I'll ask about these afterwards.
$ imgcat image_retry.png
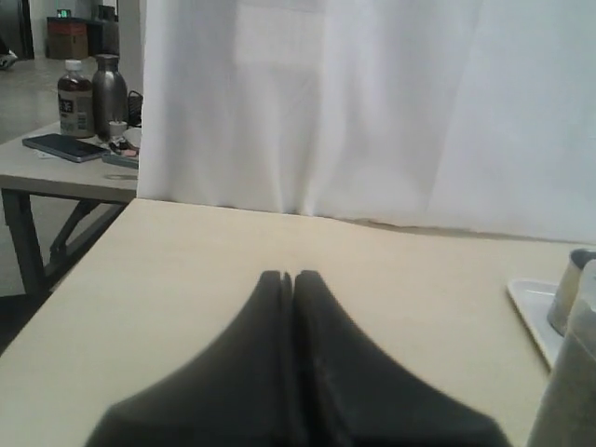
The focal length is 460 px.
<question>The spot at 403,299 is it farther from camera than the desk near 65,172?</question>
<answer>nope</answer>
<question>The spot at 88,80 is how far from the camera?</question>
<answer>39.2 in</answer>
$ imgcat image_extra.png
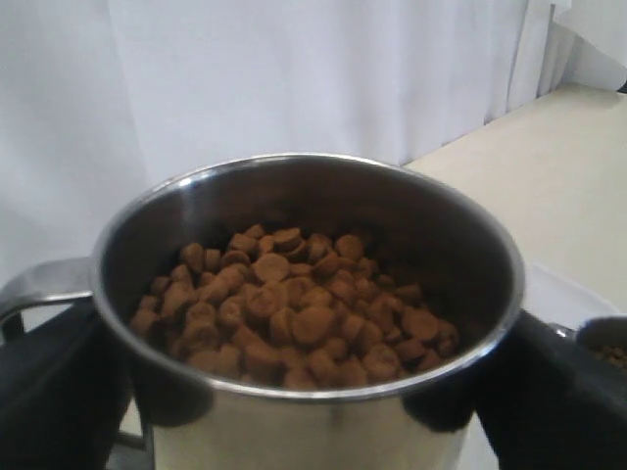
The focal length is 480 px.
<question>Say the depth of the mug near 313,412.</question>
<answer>2.6 in</answer>
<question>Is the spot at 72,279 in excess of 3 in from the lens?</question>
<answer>yep</answer>
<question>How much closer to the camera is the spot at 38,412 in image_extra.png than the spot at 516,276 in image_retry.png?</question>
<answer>20.6 in</answer>
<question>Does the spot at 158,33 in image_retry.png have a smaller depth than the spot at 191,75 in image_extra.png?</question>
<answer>nope</answer>
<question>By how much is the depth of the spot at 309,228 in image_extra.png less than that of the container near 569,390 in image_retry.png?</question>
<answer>5.9 in</answer>
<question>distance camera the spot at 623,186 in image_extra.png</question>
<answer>26.5 in</answer>
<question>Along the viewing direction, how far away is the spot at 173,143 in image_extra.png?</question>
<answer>19.1 in</answer>
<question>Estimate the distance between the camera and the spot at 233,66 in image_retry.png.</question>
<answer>24.3 in</answer>
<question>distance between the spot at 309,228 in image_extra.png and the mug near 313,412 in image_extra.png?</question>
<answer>3.1 in</answer>
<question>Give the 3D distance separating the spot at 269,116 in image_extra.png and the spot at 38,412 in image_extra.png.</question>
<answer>19.7 in</answer>
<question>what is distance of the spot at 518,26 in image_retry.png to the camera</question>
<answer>22.9 in</answer>
